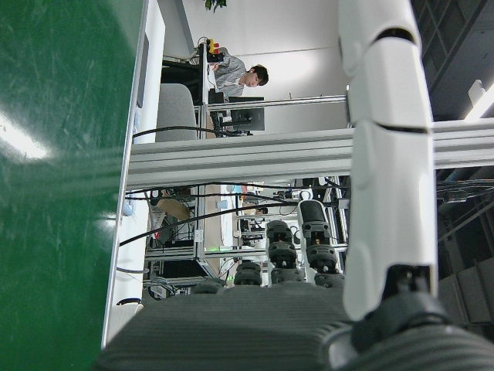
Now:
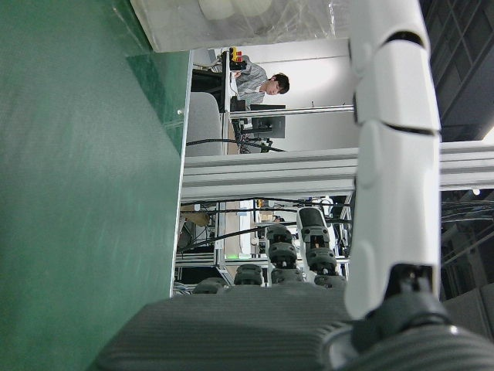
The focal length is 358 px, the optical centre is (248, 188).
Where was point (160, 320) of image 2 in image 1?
on the gripper
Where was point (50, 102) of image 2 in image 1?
out of view
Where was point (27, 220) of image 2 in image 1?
out of view
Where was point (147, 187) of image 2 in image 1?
[78, 164]
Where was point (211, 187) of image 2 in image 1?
[169, 172]
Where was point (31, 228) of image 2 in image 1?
out of view
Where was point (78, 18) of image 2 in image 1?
out of view
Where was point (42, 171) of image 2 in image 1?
out of view
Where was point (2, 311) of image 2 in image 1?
out of view
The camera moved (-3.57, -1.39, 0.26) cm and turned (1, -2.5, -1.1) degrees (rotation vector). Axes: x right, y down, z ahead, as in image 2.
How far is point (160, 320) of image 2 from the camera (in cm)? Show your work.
In image 1: it moves with the camera, so can't triangulate
Depth by eye ≈ 7.3 cm
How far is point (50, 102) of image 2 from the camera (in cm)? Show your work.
In image 1: out of view, so can't triangulate
Depth by eye ≈ 13.8 cm
